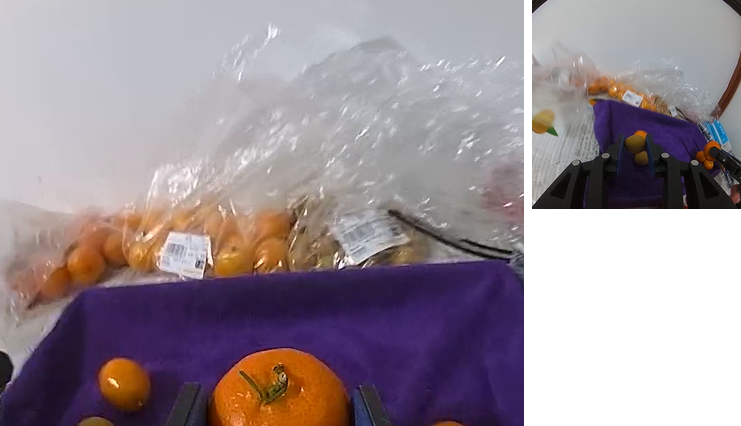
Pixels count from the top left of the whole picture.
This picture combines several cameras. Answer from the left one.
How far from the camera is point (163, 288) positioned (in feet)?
1.000

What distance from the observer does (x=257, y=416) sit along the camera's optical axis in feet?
0.318

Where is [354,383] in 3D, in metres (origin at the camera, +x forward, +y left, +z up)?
(0.222, -0.052, -0.095)

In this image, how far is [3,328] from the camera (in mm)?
363

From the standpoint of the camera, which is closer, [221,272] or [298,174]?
[221,272]

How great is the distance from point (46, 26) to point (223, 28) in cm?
21.0

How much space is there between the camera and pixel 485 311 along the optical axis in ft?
0.745

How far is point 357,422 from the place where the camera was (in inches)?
3.82

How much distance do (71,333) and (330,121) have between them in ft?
0.928

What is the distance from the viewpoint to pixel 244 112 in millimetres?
405

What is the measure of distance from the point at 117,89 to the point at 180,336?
28.0cm

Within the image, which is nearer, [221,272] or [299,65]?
[221,272]

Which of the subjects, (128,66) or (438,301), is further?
(128,66)

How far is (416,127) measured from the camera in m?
0.352

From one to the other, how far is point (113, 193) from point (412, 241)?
334 millimetres

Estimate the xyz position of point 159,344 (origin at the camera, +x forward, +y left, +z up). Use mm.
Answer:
(290, 75, -93)

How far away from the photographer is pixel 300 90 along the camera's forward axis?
389mm
